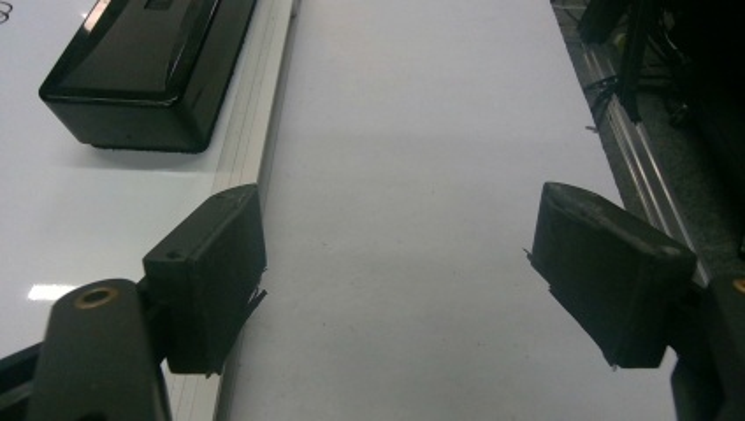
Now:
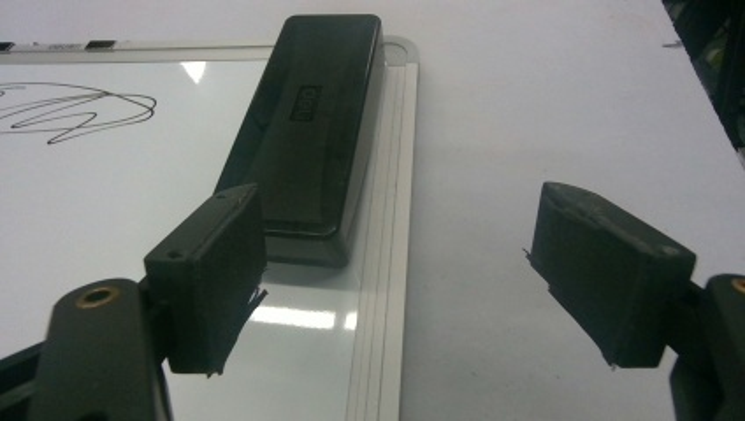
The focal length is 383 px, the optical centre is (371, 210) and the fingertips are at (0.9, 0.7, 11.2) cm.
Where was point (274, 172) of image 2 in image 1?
[120, 51]
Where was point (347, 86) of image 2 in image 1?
out of view
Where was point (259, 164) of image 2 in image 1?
[104, 45]
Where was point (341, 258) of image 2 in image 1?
[193, 138]
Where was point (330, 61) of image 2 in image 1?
out of view
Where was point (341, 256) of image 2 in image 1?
[192, 135]
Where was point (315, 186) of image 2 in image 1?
[160, 62]
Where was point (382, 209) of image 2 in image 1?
[242, 101]
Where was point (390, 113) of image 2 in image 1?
[263, 20]
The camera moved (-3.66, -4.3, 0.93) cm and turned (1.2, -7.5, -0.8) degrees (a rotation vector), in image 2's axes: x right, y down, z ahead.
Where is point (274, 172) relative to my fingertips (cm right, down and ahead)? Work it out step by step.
Match in image 1: (120, 51)
Lens distortion: small
With the camera's turn undone = (120, 51) rotated by (-1.2, 7.5, 0.8) degrees = (190, 68)
Parallax in y = 68 - 172 = -104 px
Pixels from centre = 68 - 210 = -142 px
Depth = (focal length * move down - pixels from centre * move ahead) / parallax = (383 * (-4.3) - (-142) * 0.93) / (-104) = (-1646.9 - (-132.06)) / (-104) = -1514.84 / (-104) = 14.6 cm
Right of the camera = (x - centre x) * depth / focal length = (274 - 371) * 14.6 / 383 = -3.7 cm
Down from the camera = (y - centre y) * depth / focal length = (172 - 210) * 14.6 / 383 = -1.4 cm
Offset = (right, down, depth) - fingertips = (-3.7, -1.4, 14.6) - (0.9, 0.7, 11.2) = (-4.6, -2.1, 3.4) cm
Between the fingers? no
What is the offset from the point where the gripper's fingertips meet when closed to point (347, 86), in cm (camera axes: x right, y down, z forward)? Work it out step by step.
Match in image 1: out of view, so can't triangulate
Estimated depth: about 16.4 cm
Right of the camera = (x - centre x) * depth / focal length = (347 - 371) * 16.4 / 383 = -1.0 cm
Down from the camera = (y - centre y) * depth / focal length = (86 - 210) * 16.4 / 383 = -5.3 cm
Offset = (right, down, depth) - fingertips = (-1.0, -5.3, 16.4) - (0.9, 0.7, 11.2) = (-1.9, -6.0, 5.2) cm
Between the fingers? no
